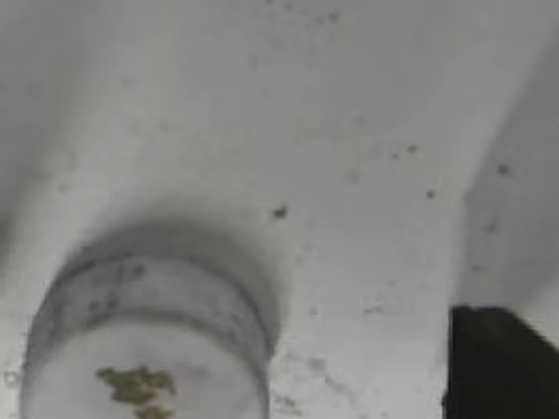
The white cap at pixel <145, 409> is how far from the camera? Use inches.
4.6
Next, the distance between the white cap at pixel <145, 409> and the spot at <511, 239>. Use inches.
1.8
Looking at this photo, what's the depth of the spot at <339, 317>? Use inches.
4.9
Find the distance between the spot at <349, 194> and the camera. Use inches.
4.6
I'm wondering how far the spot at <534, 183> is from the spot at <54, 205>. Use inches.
2.1
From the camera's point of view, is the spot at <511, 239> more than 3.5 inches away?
Yes.
